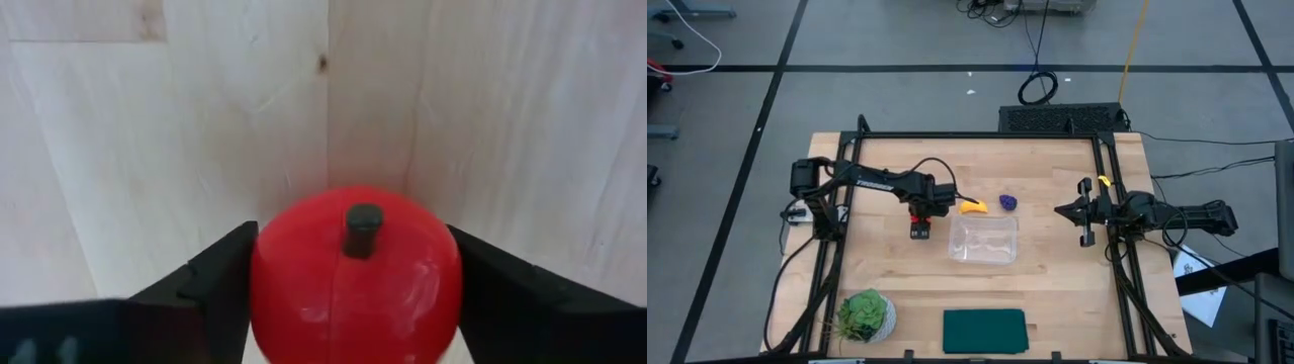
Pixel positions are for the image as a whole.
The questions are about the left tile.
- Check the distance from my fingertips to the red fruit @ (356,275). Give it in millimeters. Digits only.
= 36
